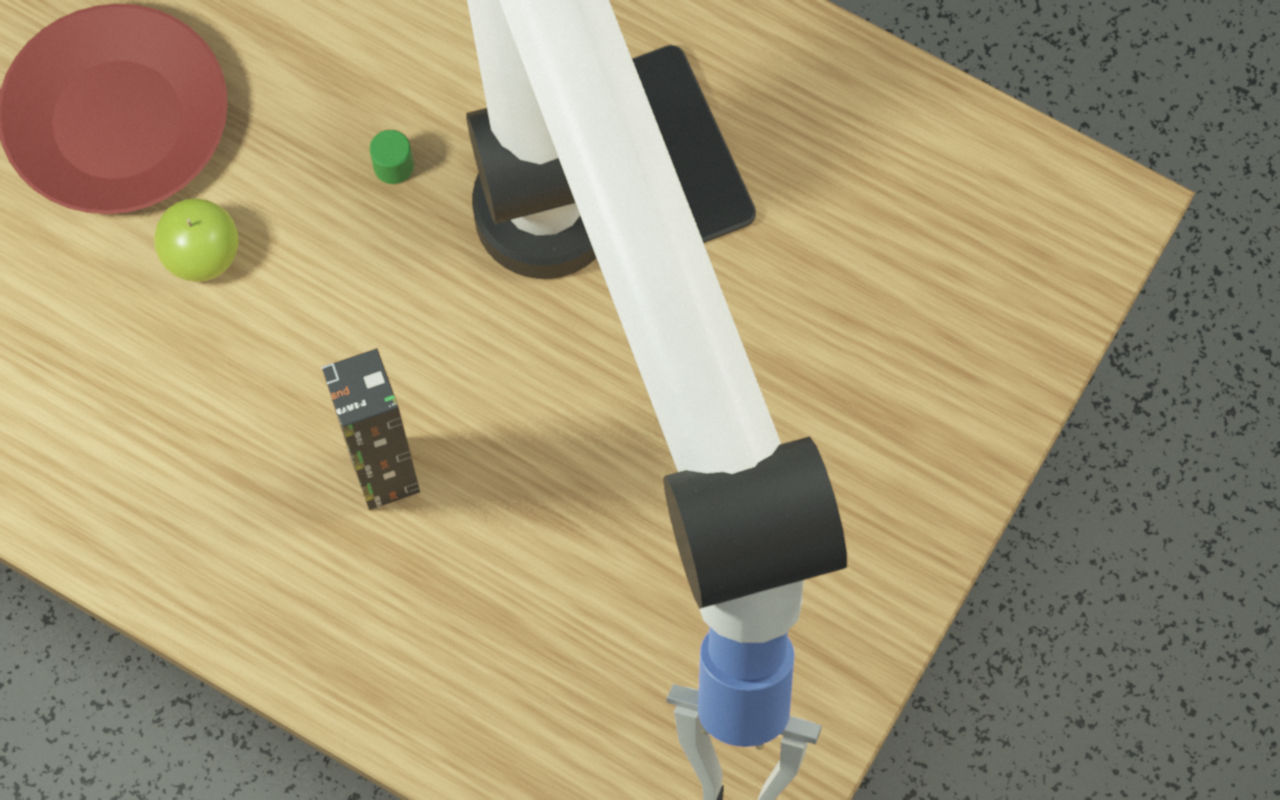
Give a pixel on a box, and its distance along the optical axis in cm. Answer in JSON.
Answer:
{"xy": [372, 428], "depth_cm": 184.9}

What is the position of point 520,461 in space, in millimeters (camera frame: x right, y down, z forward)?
(-85, 44, 2017)

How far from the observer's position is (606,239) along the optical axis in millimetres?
1633

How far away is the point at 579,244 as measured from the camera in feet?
6.669

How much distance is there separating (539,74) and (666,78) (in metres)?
0.455

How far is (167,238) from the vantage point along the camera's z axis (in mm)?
2018

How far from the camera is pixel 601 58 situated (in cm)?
164.8

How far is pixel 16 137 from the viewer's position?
207.7cm

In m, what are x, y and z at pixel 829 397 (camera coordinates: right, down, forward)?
(0.135, -0.002, 2.033)

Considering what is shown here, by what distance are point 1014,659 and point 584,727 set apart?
2.447 feet

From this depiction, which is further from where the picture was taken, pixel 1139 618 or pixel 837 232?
pixel 1139 618

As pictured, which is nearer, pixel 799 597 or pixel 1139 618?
pixel 799 597

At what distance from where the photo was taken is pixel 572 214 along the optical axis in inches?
79.54

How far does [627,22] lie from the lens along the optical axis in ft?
6.981

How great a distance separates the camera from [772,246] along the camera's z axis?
6.791 feet

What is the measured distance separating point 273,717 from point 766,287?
0.467 meters

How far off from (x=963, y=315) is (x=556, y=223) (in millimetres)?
302
